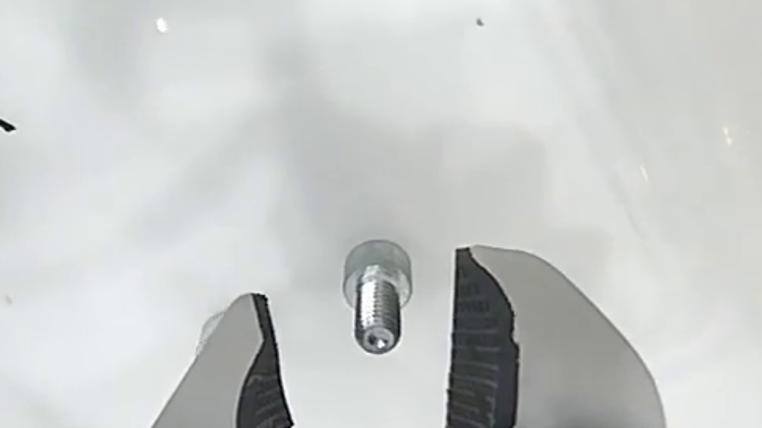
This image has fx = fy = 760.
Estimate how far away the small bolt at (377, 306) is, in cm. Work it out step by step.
Physical size ≈ 2.1 cm
Opposite edges: (377, 240), (377, 353)
Apparent size = 353 − 240 = 113 px
Depth = focal length × physical size ÷ apparent size = 760 × 2.1 ÷ 113 = 14.1 cm
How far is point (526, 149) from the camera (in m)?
0.13
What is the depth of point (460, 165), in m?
0.13
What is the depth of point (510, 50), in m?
0.12
